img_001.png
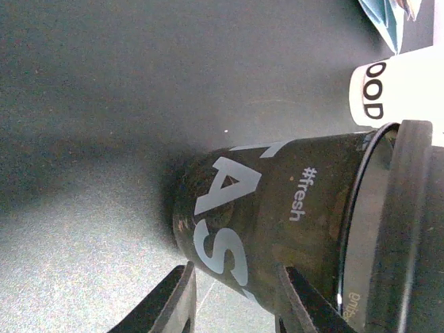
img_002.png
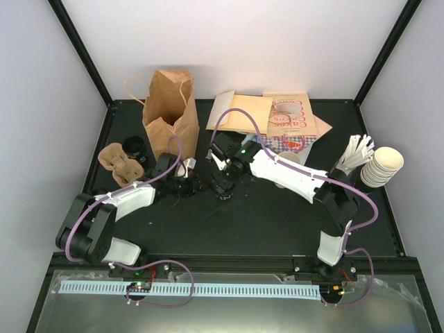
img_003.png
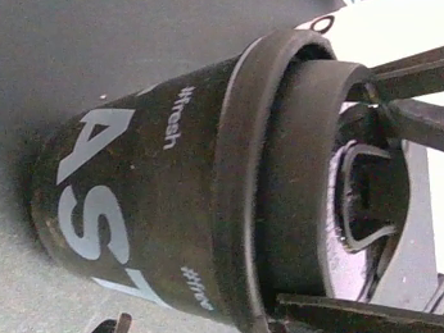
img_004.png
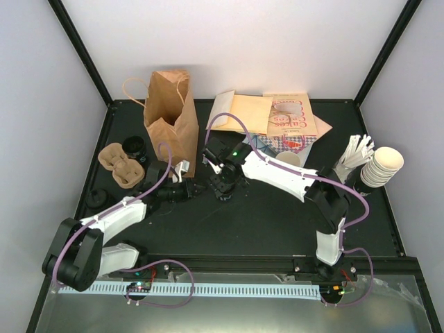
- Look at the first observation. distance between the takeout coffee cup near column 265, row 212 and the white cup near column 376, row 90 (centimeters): 23
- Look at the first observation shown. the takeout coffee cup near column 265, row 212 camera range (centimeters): 10
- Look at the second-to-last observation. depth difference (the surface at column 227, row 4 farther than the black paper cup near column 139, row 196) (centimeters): 16
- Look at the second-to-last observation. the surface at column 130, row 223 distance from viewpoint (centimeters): 13
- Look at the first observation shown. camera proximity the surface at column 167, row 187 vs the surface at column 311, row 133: surface at column 167, row 187
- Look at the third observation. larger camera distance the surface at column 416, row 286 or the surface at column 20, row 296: surface at column 416, row 286
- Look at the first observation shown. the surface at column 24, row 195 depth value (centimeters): 11
